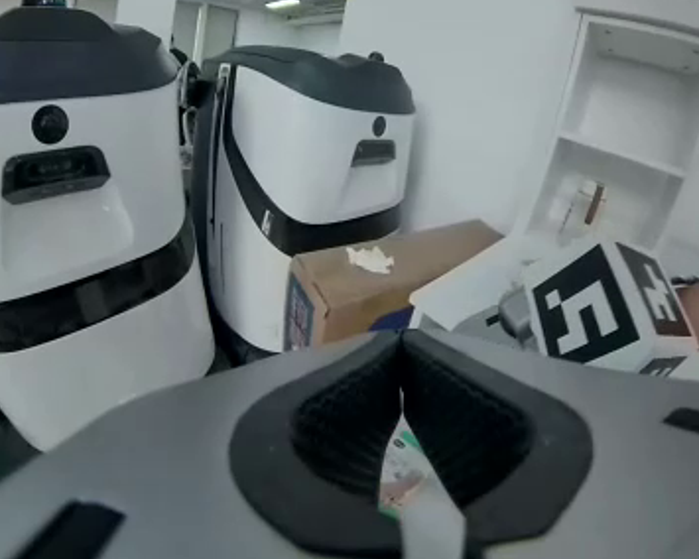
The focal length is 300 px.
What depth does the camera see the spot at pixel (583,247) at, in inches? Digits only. 5.0
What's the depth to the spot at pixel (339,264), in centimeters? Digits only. 57.1
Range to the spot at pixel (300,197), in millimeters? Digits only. 663
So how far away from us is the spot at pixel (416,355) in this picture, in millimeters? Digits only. 104
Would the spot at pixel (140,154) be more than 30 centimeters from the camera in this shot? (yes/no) Yes.
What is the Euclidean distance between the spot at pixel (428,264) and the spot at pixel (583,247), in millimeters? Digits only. 495
